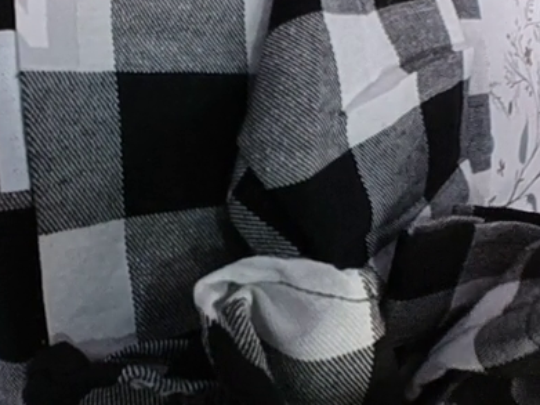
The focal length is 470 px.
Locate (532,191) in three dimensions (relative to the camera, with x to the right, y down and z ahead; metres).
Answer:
(0.182, -0.005, 0.293)

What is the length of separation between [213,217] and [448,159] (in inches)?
3.81

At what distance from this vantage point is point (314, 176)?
0.387 ft

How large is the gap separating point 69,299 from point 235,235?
49mm

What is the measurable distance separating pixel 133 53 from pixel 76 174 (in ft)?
0.108

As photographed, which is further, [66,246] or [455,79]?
[455,79]

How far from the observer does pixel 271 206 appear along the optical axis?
117 mm

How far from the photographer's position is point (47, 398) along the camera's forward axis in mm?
89

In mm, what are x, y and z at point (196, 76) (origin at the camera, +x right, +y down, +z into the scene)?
(-19, -32, 117)

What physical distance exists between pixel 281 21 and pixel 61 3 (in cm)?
5.7

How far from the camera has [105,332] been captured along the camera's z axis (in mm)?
110

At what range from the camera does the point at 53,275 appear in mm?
97

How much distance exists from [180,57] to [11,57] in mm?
43

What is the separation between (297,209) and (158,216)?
1.39 inches

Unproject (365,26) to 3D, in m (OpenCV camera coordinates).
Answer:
(0.031, -0.054, 0.138)

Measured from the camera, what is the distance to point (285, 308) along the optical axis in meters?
0.096

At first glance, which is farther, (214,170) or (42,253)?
(214,170)

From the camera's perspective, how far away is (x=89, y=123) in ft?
0.331

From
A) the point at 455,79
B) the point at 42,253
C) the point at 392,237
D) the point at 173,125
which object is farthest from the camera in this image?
the point at 455,79

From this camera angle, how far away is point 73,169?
99mm

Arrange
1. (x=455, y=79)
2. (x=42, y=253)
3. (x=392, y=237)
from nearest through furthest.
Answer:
(x=42, y=253) < (x=392, y=237) < (x=455, y=79)

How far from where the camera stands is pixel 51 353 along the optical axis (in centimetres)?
9.6
